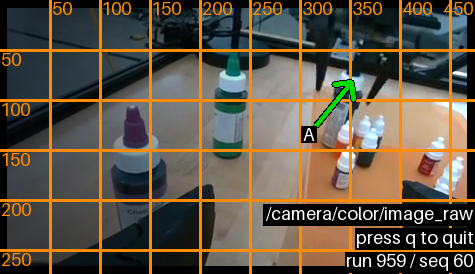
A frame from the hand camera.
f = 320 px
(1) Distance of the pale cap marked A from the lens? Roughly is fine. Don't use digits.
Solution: thirty-six centimetres
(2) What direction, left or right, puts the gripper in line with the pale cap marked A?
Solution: right
